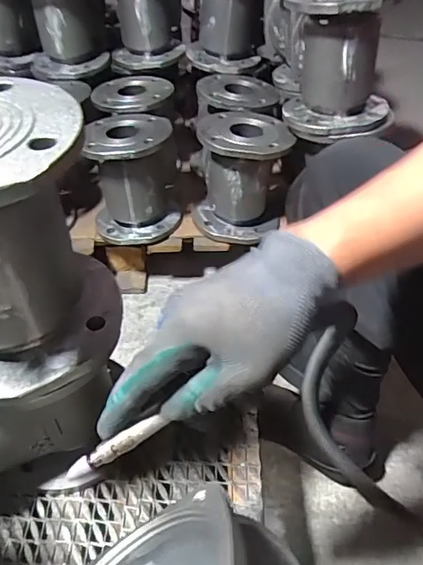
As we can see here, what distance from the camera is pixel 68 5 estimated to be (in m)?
0.897

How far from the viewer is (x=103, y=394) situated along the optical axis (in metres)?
0.545

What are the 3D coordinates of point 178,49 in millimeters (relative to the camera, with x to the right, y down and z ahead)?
(-77, -538, 1064)

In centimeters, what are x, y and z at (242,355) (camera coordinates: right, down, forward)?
(1.9, 4.5, 28.8)

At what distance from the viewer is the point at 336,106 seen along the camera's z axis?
32.42 inches

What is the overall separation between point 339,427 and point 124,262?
58.0 cm

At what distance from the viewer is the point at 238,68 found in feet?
3.480

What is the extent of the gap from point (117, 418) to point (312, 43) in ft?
2.216

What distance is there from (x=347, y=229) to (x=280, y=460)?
0.576m

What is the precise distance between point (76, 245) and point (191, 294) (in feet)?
2.264

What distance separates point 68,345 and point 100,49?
90.6 cm

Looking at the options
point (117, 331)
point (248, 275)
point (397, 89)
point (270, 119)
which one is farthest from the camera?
point (397, 89)

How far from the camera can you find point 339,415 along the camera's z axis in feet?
2.208

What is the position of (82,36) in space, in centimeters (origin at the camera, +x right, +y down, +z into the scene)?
(-28.2, -53.7, 100.0)

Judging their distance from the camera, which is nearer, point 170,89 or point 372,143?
point 372,143

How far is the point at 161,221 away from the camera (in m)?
0.960

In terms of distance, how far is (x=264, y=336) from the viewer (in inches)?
11.39

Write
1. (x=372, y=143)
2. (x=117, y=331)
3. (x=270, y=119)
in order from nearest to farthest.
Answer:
(x=117, y=331) < (x=372, y=143) < (x=270, y=119)

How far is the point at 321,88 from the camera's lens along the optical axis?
2.623ft

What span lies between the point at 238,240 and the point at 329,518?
514 millimetres

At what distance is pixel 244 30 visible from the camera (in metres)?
1.015

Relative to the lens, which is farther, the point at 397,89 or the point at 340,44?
the point at 397,89

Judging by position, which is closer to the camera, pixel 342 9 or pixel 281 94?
pixel 342 9
